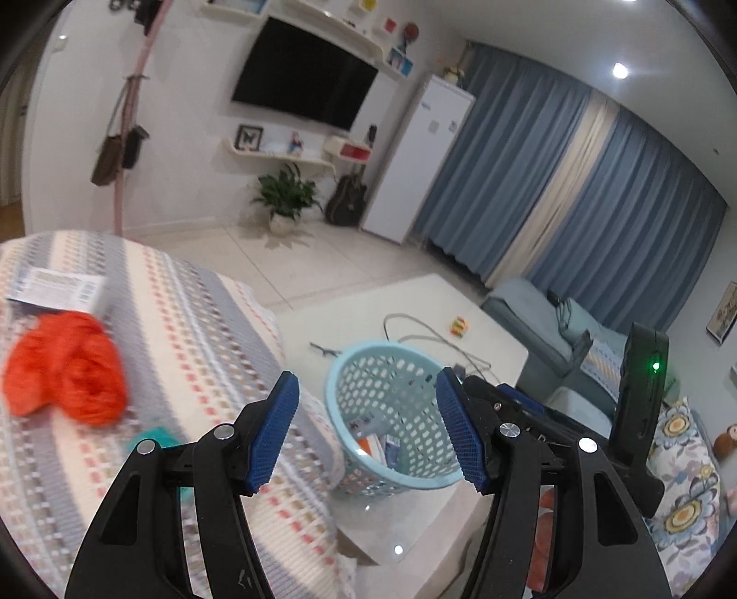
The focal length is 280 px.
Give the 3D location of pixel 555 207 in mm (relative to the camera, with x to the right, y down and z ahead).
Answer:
(1698, -888, 2069)

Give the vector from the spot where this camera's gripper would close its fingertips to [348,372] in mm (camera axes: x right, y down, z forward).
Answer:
(-35, 79, 339)

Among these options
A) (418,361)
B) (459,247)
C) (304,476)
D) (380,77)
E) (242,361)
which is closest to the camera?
(304,476)

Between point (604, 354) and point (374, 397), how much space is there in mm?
1405

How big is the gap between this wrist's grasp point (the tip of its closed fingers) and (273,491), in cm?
13.5

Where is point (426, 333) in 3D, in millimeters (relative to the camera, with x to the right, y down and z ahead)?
(217, 109, 1063)

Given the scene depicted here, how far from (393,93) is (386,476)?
2.817 metres

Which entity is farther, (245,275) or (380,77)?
(380,77)

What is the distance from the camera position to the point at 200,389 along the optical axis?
0.209 meters

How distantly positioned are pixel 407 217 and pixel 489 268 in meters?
0.948

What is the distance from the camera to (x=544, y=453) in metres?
0.065

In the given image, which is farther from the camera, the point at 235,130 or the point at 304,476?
the point at 235,130

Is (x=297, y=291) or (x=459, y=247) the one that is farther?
(x=459, y=247)

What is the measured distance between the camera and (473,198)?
8.328ft

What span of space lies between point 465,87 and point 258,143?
220.8 centimetres

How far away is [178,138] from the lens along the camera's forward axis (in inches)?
46.59

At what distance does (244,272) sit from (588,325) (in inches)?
90.20

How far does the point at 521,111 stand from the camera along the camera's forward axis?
1.998 meters

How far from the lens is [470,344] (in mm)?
1128

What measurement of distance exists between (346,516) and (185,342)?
0.445 metres

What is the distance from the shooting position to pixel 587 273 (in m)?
1.976

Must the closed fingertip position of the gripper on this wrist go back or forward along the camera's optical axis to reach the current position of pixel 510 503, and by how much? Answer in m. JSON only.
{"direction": "back", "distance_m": 0.082}

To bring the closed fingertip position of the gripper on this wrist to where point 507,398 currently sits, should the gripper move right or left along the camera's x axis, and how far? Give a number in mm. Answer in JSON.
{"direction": "right", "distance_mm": 92}

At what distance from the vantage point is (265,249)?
1.847 m

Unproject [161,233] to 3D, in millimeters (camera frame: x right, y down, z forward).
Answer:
(-1397, -483, 1492)

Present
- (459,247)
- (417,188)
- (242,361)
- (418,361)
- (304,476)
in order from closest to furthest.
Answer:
(304,476) → (242,361) → (418,361) → (417,188) → (459,247)

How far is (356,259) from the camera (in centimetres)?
225.5
